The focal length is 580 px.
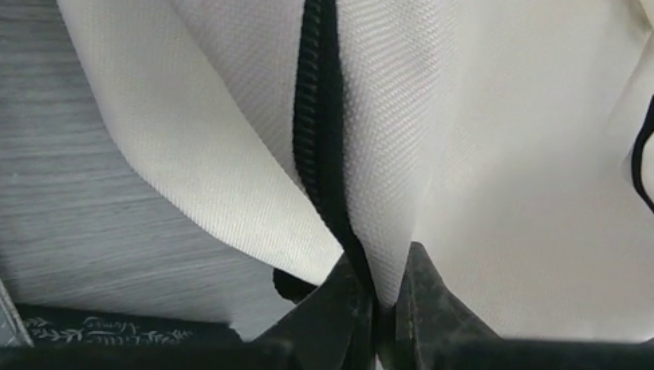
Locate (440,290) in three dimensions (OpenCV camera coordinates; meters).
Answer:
(0.021, 0.019, 0.103)

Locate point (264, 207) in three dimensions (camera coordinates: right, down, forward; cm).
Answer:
(-2.0, 0.7, 20.1)

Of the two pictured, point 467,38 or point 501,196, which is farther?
point 501,196

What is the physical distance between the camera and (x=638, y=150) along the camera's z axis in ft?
0.969

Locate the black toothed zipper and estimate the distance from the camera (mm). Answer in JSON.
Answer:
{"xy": [314, 94], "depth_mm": 112}

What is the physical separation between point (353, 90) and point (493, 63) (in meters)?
0.134

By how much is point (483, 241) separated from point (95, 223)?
156 millimetres

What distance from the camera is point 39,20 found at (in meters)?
0.162

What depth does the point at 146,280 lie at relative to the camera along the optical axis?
0.227 metres

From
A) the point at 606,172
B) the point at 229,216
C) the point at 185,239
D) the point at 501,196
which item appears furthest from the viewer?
the point at 606,172

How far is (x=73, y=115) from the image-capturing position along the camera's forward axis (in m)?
0.180

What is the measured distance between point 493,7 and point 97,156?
14.9 cm

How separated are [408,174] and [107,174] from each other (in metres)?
0.118

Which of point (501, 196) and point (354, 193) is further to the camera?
point (501, 196)

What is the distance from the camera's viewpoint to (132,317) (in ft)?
0.759

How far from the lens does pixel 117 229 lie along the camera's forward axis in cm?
20.9

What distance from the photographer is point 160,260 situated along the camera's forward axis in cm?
22.5

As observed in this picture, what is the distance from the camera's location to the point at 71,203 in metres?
0.196
